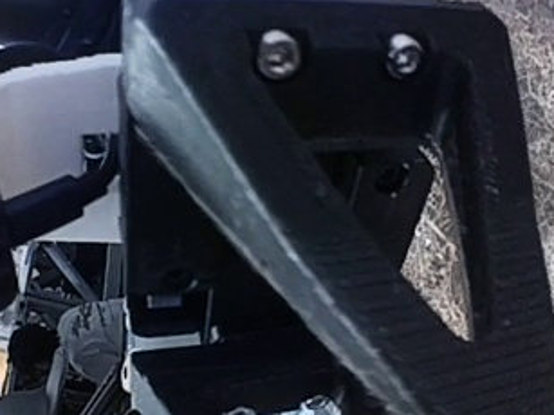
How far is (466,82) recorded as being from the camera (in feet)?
0.320

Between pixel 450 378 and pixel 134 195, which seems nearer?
pixel 450 378

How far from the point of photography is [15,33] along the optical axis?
16.2cm

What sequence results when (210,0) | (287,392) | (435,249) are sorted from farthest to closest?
(435,249), (287,392), (210,0)

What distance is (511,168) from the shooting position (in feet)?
0.300

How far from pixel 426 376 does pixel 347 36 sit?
0.054 m

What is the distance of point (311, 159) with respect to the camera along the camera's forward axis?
0.083 m

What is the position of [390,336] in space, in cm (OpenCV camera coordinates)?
(1.4, 1.6, 7.3)

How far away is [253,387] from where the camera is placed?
134mm

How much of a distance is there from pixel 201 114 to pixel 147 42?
0.016 m

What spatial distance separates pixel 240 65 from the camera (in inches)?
3.44

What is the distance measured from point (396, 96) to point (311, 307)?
1.64 inches

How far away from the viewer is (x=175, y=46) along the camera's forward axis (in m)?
0.086

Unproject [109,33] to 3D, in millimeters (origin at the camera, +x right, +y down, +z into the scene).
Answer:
(-49, -50, 170)

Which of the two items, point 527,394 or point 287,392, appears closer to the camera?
point 527,394

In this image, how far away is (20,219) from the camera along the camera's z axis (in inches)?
4.44

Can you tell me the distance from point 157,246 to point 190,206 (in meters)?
0.011

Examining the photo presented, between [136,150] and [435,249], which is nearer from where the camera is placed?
[136,150]

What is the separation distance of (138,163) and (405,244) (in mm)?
68

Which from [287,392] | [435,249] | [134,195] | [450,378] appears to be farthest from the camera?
[435,249]

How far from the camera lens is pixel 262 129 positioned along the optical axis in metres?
0.083

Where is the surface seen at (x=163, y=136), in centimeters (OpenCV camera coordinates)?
(-1.7, -1.1, 9.0)
